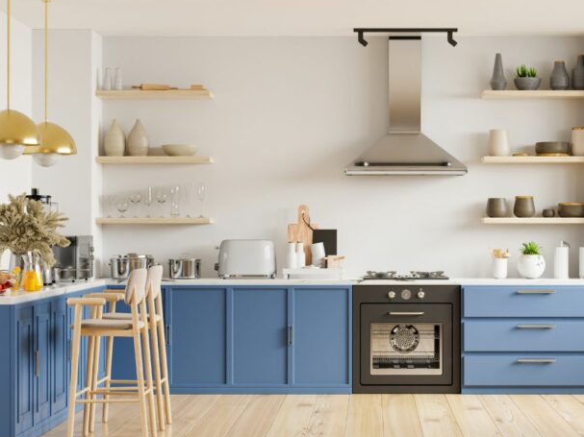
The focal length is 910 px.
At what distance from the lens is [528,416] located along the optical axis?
5.50m

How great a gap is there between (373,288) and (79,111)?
2.50 m

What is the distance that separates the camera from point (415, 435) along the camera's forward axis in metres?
5.03

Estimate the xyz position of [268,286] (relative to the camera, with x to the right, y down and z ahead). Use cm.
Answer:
(-16, 48, 642)

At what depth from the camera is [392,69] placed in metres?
6.74

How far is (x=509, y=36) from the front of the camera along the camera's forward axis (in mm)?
6787

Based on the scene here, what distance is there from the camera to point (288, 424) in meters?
5.42

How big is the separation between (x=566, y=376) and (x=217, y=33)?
140 inches

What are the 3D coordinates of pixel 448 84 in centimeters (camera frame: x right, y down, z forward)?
(119, -102, 683)

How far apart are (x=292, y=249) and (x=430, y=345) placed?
48.2 inches

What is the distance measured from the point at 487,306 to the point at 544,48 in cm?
205

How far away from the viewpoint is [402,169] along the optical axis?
656cm

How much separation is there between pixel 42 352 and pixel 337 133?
2777 mm

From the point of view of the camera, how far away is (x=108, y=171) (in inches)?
278

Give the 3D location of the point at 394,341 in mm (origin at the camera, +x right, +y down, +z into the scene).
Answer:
(729, 874, 6396)

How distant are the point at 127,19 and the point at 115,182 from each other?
50.7 inches

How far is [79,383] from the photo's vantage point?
606 centimetres

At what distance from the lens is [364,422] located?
542 centimetres
